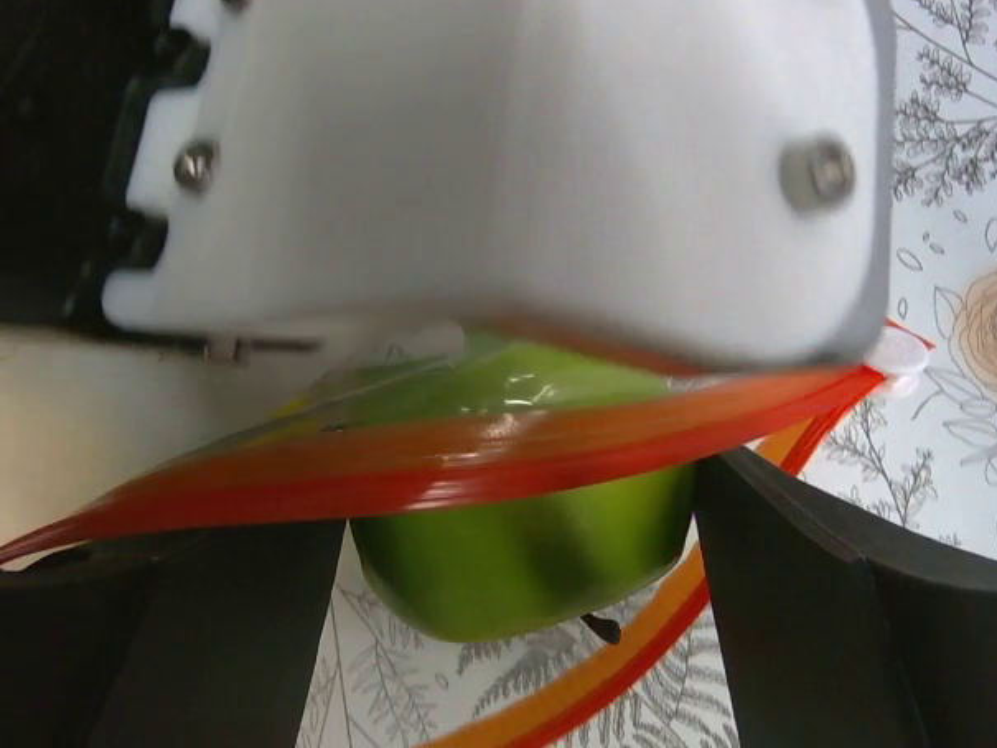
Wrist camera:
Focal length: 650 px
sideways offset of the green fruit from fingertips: left by 0.009m
